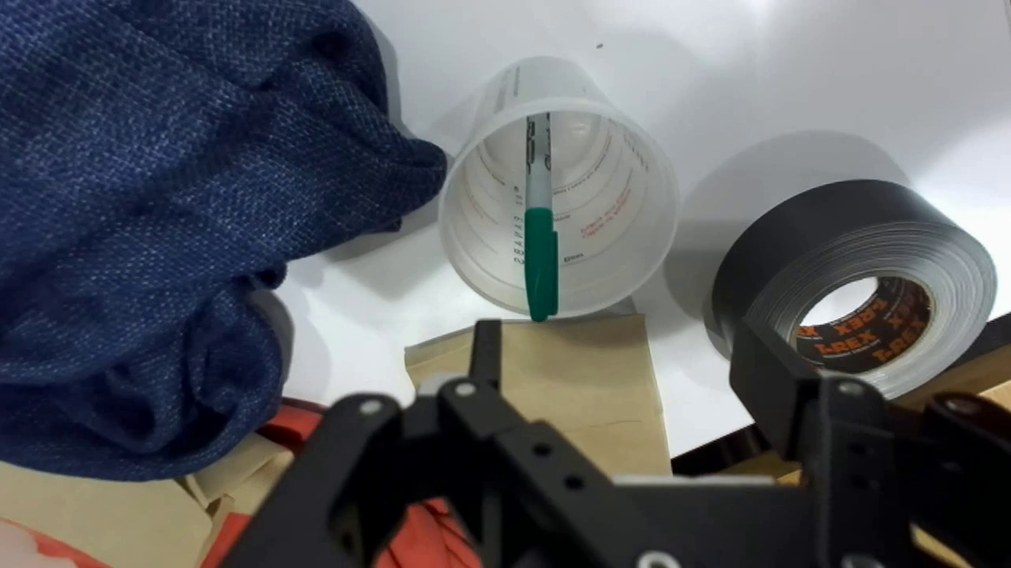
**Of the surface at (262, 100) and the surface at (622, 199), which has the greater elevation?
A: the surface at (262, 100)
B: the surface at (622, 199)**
B: the surface at (622, 199)

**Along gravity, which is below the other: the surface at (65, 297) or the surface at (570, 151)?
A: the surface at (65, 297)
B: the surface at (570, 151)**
B: the surface at (570, 151)

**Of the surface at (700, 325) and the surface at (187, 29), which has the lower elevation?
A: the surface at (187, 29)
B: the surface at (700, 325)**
B: the surface at (700, 325)

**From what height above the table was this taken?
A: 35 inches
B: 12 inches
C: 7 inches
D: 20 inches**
B: 12 inches

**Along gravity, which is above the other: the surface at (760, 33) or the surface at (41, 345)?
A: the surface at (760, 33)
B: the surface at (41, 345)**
B: the surface at (41, 345)

